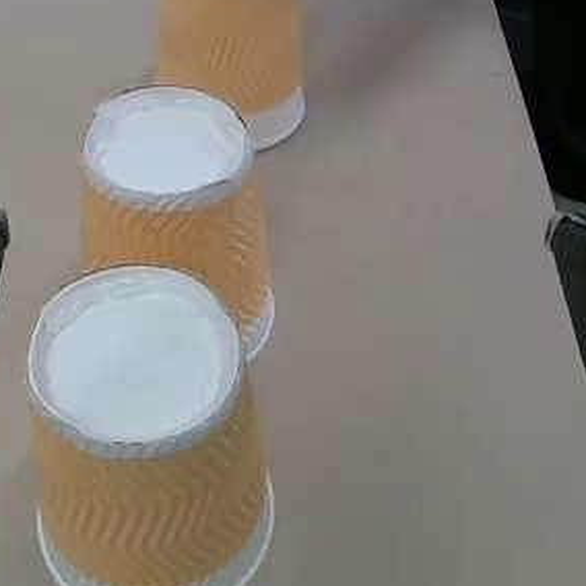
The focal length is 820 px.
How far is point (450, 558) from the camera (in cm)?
23.0
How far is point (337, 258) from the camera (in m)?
0.311
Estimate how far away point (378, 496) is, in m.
0.243
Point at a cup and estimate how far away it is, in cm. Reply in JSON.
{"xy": [155, 494], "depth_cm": 17.3}
